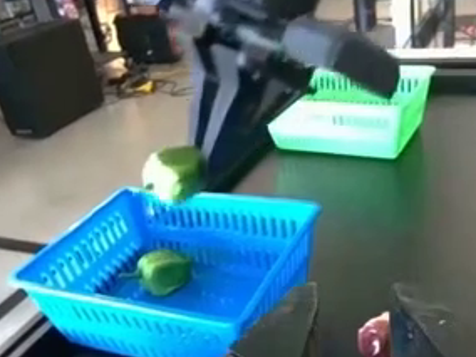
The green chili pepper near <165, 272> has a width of 32 mm.
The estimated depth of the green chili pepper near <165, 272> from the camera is 353 mm.
